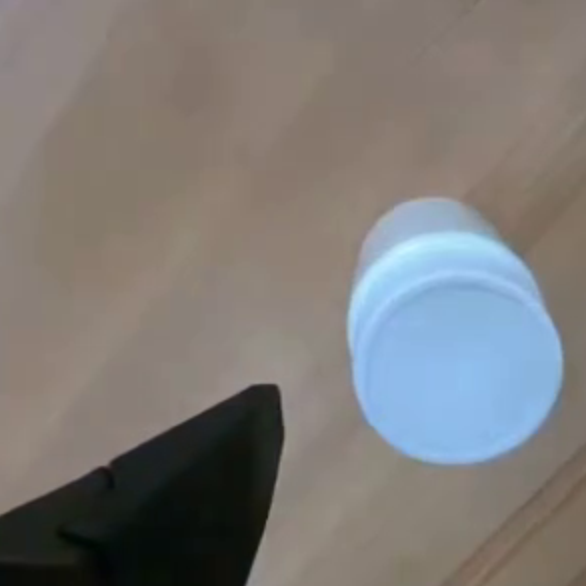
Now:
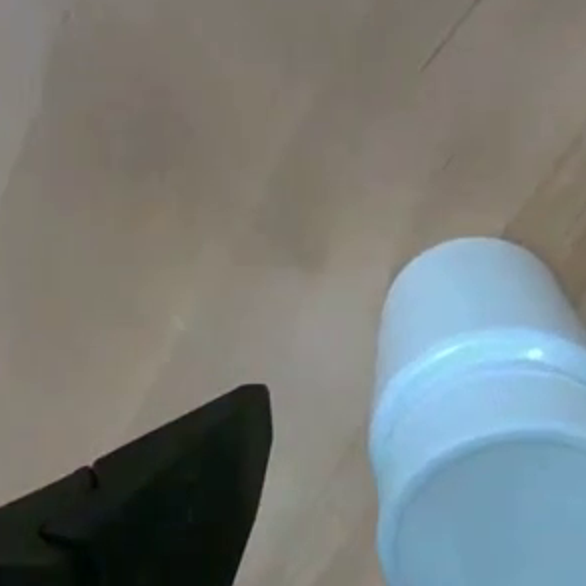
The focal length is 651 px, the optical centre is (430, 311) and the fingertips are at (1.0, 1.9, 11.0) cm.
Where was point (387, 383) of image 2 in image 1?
[362, 280]
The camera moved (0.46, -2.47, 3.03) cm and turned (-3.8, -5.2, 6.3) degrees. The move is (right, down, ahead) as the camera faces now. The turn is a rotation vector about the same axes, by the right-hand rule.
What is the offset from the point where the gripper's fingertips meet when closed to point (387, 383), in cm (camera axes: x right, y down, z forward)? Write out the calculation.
Match in image 1: (362, 280)
Lens distortion: small
Corrected for the turn = (362, 280) rotated by (3.8, 5.2, -6.3) degrees = (416, 241)
Parallax in y = 241 − 383 = -142 px
Pixels from centre = 241 − 311 = -70 px
Depth = (focal length × move down − pixels from centre × move ahead) / parallax = (651 × (-2.47) − (-70) × 3.03) / (-142) = (-1607.97 − (-212.1)) / (-142) = -1395.87 / (-142) = 9.8 cm
Right of the camera = (x − centre x) × depth / focal length = (387 − 430) × 9.8 / 651 = -0.6 cm
Down from the camera = (y − centre y) × depth / focal length = (383 − 311) × 9.8 / 651 = 1.1 cm
Offset = (right, down, depth) − fingertips = (-0.6, 1.1, 9.8) − (1.0, 1.9, 11.0) = (-1.6, -0.8, -1.2) cm
Is that point where the fingertips would close? maybe
